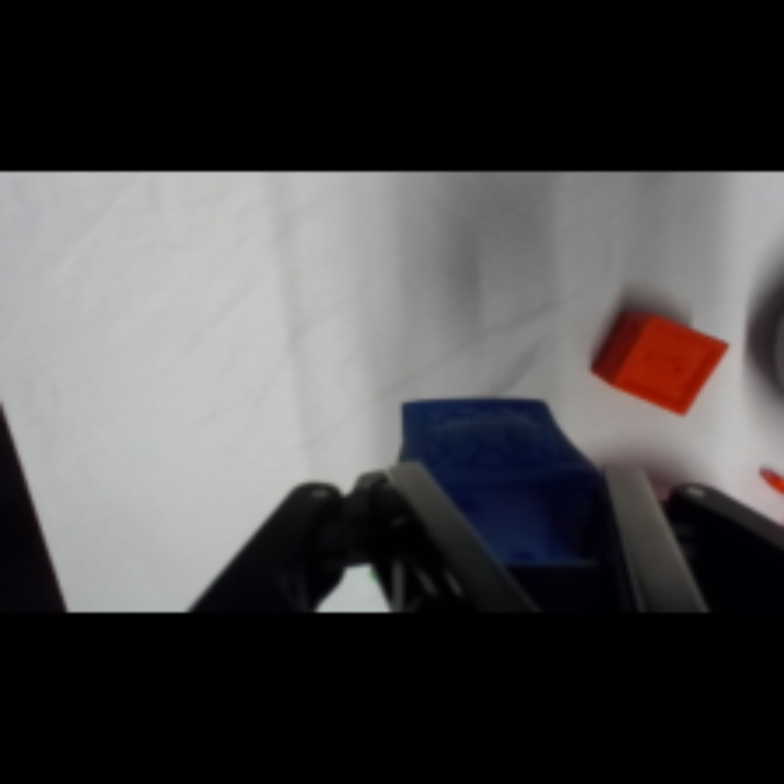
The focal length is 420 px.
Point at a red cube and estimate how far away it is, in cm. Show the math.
Pixel: (659, 358)
Endpoints: (640, 395), (676, 323)
Span in pixels = √((676 − 640)² + (395 − 323)²) = 80 px
Physical span ≈ 5.3 cm
Distance = focal length × physical span / span in pixels = 420 × 5.3 / 80 = 27.8 cm
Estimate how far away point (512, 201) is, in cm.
32.7
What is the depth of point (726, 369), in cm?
33.4
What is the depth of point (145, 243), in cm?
37.3
